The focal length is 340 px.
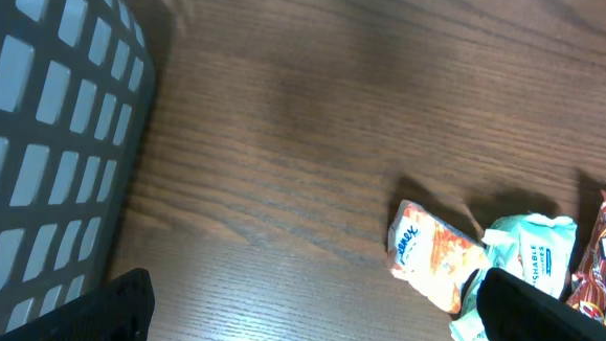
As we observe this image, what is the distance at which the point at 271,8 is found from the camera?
0.276 m

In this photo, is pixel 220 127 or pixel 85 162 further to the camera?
pixel 220 127

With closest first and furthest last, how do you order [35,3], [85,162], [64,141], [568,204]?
1. [35,3]
2. [64,141]
3. [85,162]
4. [568,204]

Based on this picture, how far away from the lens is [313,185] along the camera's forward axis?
261 millimetres

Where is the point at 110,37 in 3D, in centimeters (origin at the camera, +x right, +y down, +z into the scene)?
(-10.2, -7.1, 18.2)

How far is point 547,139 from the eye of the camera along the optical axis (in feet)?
0.857

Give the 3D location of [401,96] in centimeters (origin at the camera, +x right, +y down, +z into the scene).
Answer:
(7.8, -5.9, 26.7)

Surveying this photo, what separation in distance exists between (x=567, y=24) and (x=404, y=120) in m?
0.162

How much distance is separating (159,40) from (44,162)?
156mm

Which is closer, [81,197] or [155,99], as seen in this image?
[81,197]

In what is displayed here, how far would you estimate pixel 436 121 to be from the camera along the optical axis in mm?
264

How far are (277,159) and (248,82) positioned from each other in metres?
0.066

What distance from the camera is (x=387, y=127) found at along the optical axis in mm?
265

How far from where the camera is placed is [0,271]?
145mm

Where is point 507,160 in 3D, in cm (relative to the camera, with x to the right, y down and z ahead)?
(16.1, -0.8, 26.0)

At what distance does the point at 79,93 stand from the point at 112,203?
0.322 ft

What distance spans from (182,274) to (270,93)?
0.503 ft

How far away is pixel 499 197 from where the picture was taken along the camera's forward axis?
0.258 meters

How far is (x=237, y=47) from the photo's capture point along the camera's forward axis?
27.3 cm

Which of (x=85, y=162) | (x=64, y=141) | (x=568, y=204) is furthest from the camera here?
(x=568, y=204)

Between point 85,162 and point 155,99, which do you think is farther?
point 155,99

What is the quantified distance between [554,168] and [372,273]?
6.54 inches

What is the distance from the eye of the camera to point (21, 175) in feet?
0.469
